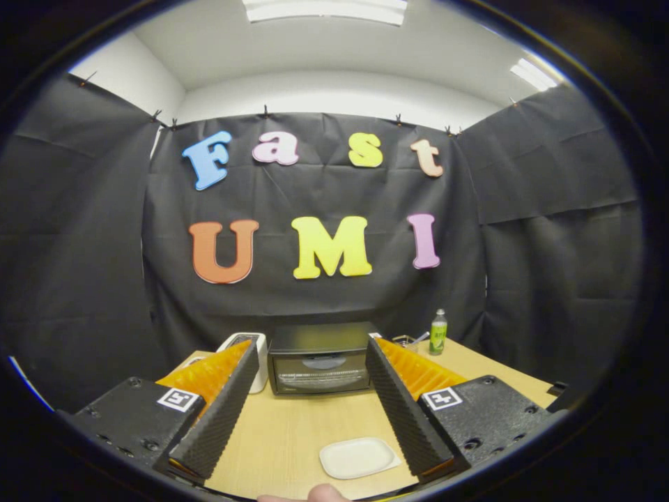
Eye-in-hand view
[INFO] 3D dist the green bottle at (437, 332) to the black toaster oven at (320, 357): 476 mm.
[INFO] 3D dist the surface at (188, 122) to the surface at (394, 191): 1266 mm.
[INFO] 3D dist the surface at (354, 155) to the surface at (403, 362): 1147 mm.
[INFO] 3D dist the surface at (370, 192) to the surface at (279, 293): 689 mm.
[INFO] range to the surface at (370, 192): 1058 mm.
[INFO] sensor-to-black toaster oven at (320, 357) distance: 493 mm.
